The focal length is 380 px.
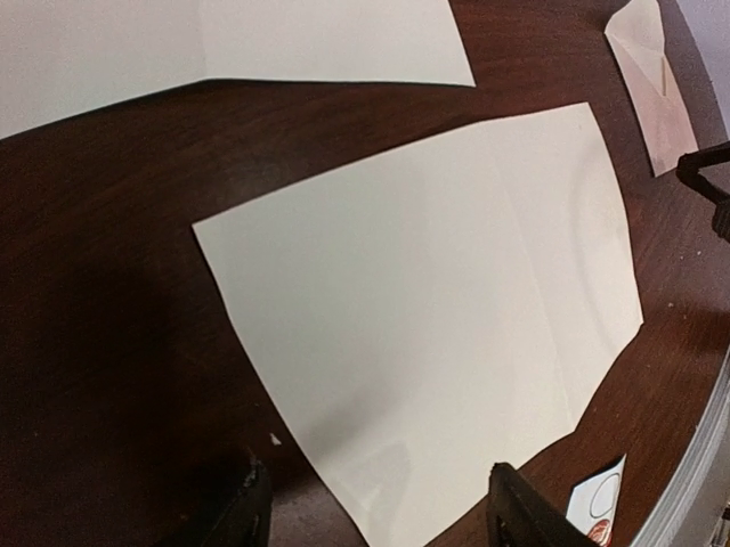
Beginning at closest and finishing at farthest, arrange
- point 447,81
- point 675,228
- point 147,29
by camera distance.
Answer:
point 147,29, point 447,81, point 675,228

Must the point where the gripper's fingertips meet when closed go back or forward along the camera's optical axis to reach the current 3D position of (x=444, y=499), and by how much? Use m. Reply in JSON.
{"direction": "forward", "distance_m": 0.039}

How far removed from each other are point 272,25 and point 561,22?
18.1cm

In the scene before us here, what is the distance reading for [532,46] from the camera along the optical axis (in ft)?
0.526

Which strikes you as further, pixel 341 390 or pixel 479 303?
pixel 479 303

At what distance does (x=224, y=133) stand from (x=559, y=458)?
20.0 cm

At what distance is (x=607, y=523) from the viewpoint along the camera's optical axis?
0.193 metres

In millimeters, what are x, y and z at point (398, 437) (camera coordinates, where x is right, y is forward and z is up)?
(8, 123, -51)

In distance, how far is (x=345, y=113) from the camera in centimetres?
11.5

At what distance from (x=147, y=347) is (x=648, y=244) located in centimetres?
27.3

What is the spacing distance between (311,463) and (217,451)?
0.029m

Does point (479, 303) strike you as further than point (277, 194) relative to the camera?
Yes

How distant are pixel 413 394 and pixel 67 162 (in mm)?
128

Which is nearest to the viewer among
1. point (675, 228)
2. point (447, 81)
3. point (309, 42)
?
point (309, 42)

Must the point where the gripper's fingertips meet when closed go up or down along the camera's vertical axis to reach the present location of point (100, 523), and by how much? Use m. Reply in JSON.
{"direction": "down", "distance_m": 0.017}

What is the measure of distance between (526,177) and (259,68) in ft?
0.373

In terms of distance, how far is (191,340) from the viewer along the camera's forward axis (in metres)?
0.094

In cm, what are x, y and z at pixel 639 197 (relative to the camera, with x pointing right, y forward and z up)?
(17.2, 20.5, 5.7)

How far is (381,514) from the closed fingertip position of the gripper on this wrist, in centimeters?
3.9

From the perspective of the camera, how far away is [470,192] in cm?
13.7

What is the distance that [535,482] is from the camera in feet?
0.515

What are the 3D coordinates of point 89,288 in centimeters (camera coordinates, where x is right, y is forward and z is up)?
(-7.4, 8.2, -0.1)

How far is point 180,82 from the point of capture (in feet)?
0.299

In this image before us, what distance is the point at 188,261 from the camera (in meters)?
0.094

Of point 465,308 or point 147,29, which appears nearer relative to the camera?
point 147,29

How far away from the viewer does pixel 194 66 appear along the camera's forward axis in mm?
92

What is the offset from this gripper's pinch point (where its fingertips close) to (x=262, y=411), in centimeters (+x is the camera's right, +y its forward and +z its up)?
(-3.3, 1.0, 1.7)
